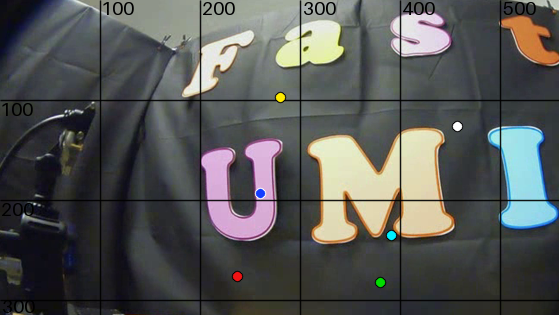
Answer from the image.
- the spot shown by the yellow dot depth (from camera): 84.3 cm
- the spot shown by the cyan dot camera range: 58.0 cm
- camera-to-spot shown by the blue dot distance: 74.4 cm
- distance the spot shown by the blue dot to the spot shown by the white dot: 56.6 cm
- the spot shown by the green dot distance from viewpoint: 56.1 cm
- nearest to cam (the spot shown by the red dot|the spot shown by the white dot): the spot shown by the white dot
